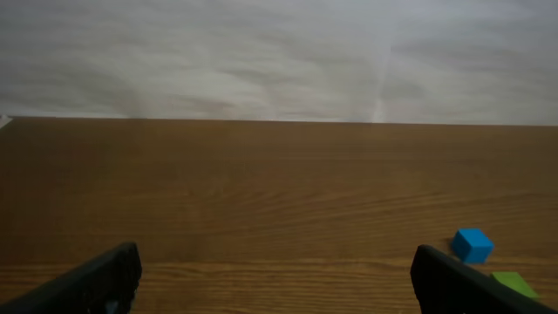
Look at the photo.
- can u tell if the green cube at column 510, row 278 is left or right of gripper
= right
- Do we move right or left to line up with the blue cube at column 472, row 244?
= right
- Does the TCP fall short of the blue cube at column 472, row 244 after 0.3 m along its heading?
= no
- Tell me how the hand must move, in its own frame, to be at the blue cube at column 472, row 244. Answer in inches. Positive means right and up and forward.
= 8.2, -5.8, 6.9
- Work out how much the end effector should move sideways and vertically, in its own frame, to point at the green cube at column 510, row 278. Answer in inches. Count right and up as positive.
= 8.8, -6.0
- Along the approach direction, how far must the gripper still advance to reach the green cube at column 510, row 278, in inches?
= 5.3
